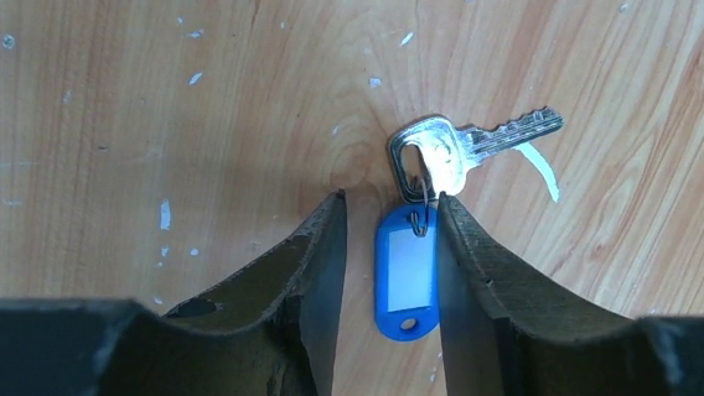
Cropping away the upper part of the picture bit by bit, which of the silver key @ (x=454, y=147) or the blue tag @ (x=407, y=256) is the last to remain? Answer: The blue tag.
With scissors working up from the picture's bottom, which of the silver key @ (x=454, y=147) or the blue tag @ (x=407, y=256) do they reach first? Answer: The blue tag.
